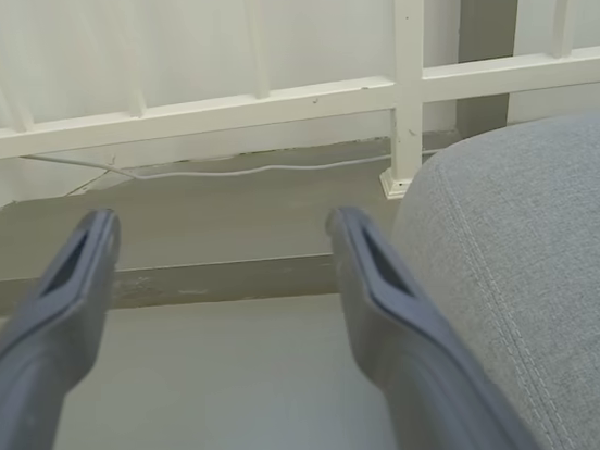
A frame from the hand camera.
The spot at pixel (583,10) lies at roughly 31.6 inches from the camera.
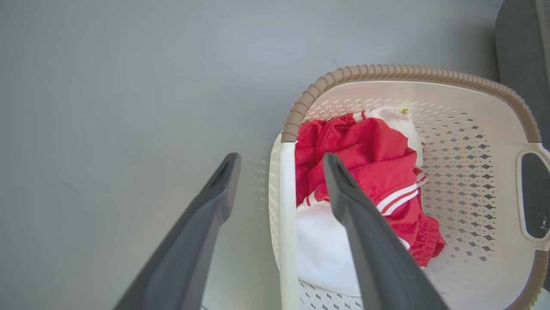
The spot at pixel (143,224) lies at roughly 9.2 inches from the camera.
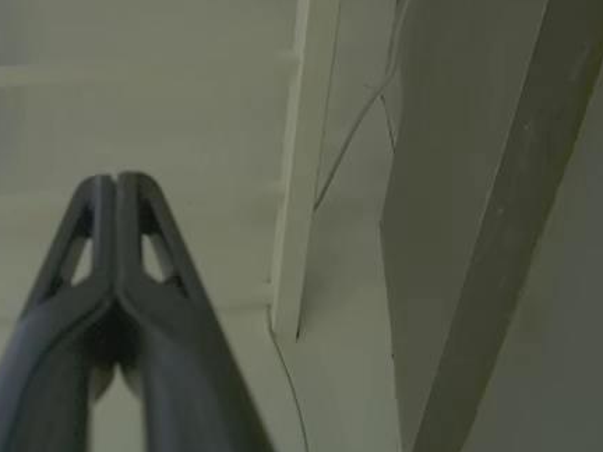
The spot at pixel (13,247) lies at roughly 40.3 inches from the camera.
